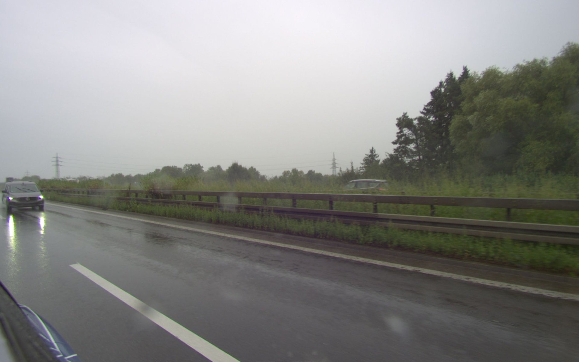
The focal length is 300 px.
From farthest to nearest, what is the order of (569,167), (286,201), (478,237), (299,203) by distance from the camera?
(569,167)
(286,201)
(299,203)
(478,237)

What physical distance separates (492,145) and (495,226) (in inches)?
1213

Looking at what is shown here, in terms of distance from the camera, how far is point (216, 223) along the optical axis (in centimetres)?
1089

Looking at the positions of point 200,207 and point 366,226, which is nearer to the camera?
point 366,226

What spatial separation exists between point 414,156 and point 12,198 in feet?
140

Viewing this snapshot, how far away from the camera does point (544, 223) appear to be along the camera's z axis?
16.6 feet

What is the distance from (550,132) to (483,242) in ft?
94.7

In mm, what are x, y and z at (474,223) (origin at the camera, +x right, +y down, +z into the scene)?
(3640, 814, 5769)

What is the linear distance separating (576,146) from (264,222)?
103 feet

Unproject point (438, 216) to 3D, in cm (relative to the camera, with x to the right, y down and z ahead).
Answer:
(345, 80, 678)

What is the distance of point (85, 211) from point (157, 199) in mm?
6440

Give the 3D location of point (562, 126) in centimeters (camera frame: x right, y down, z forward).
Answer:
(2314, -434, 2506)

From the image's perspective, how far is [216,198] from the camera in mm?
12539

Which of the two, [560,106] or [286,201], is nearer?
[286,201]

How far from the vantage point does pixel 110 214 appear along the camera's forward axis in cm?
1575

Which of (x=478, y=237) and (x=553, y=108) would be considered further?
(x=553, y=108)

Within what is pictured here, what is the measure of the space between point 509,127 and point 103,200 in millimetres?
34277

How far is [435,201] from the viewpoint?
643 cm

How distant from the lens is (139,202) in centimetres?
1590

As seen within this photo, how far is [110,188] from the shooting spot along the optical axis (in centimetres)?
2138

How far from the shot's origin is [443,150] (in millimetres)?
49548

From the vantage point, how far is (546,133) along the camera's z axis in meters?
26.2

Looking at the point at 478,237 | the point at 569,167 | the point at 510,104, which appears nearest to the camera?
the point at 478,237
